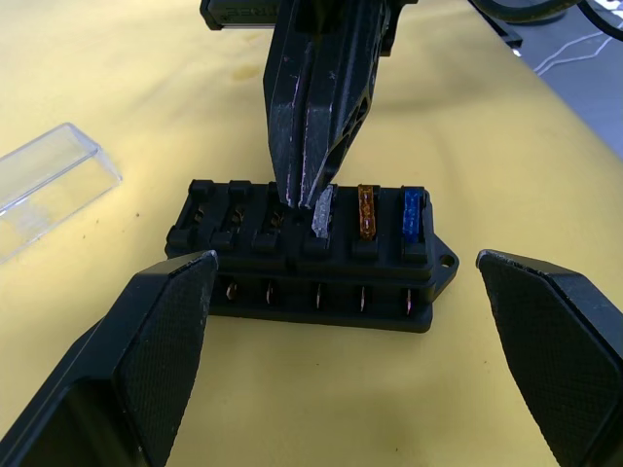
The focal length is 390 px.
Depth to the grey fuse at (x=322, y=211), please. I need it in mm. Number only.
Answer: 127
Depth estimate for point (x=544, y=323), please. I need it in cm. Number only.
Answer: 7.4
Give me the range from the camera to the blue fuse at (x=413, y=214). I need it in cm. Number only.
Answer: 12.5
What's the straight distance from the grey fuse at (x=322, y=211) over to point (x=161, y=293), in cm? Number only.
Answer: 6.7
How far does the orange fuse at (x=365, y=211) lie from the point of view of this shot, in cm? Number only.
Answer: 12.6
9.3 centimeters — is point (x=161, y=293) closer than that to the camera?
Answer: Yes.
